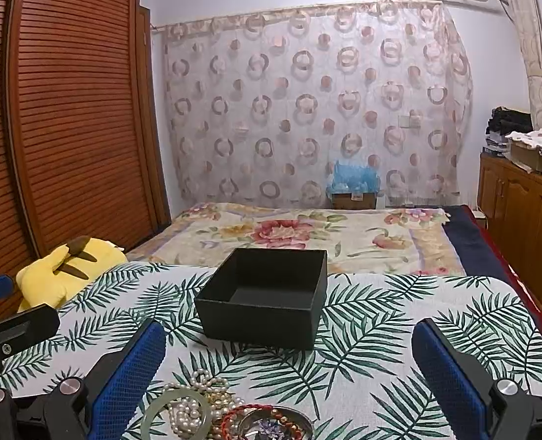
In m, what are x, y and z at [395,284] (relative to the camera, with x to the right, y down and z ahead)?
(0.166, 0.086, 0.379)

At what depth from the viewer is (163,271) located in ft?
1.618

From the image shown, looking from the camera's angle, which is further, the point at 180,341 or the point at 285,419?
the point at 180,341

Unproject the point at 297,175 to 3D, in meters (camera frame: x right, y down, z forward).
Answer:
(0.196, -0.332, 2.229)

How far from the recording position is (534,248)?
1150 millimetres

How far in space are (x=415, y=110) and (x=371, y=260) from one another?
140.4 cm

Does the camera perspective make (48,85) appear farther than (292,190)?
No

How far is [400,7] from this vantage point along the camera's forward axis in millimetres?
1628

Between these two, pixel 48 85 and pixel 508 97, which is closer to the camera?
pixel 48 85

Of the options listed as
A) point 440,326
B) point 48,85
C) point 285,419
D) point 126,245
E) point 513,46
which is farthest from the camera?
point 513,46

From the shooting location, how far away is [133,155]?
131.2cm

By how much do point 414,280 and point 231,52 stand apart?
85.41 inches

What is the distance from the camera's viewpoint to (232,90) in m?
2.113

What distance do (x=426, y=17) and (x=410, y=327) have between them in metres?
2.240

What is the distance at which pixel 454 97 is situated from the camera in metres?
1.737

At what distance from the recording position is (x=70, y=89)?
2.915ft

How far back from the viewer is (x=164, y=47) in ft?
6.847

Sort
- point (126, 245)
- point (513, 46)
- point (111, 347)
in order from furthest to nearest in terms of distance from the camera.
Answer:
1. point (513, 46)
2. point (126, 245)
3. point (111, 347)

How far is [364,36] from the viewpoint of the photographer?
5.843 ft

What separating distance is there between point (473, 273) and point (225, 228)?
1.052 meters

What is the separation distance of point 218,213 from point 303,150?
0.926m

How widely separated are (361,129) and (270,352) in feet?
6.575

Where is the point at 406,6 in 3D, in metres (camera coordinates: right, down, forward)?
(0.921, -1.541, 1.612)
